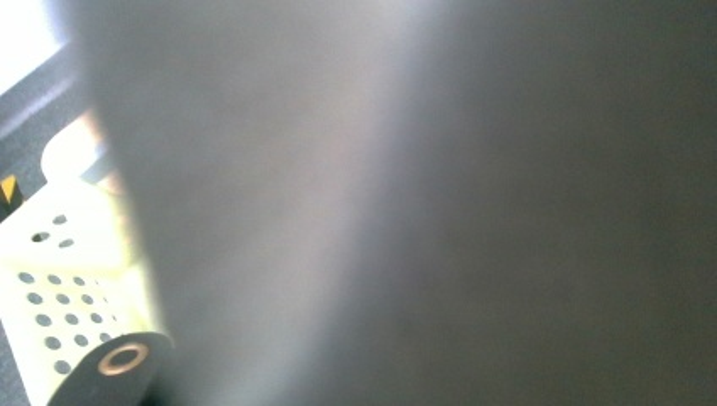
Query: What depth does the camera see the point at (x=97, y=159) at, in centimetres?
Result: The point at (x=97, y=159) sits about 20.7 centimetres away.
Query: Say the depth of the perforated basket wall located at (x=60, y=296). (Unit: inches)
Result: I'd estimate 8.6 inches.
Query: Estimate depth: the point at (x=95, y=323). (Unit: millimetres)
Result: Somewhere near 223 millimetres.
